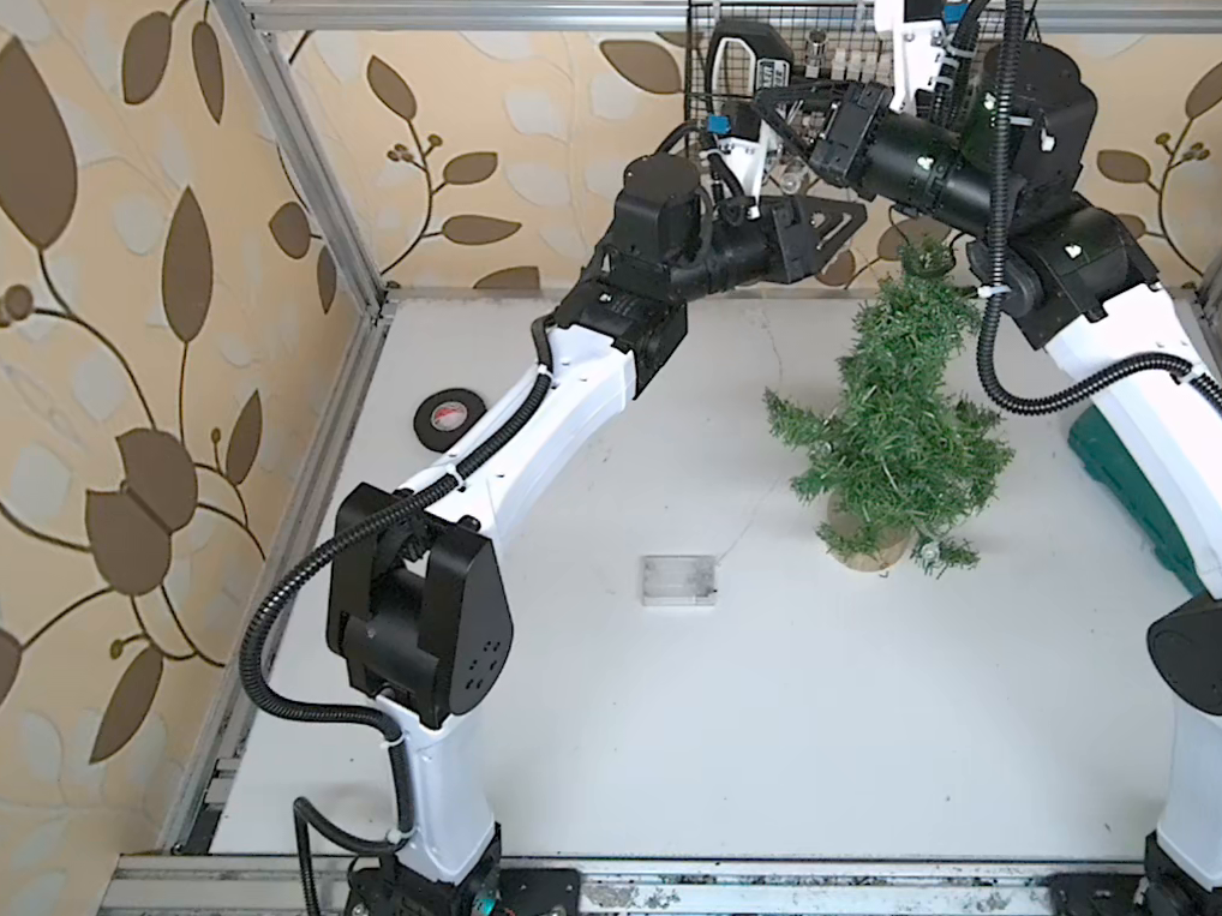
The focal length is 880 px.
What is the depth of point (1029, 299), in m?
0.53
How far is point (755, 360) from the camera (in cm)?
93.3
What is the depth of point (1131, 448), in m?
0.52
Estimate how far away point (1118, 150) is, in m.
1.09
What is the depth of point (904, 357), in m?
0.71
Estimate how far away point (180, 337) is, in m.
0.87
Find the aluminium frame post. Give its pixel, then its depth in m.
(341, 264), 1.202 m
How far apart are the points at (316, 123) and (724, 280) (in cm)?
66.6
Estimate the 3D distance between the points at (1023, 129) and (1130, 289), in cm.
11.6
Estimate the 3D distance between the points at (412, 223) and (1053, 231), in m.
0.92
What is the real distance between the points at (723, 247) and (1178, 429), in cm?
35.2
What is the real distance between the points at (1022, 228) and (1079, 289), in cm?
5.8
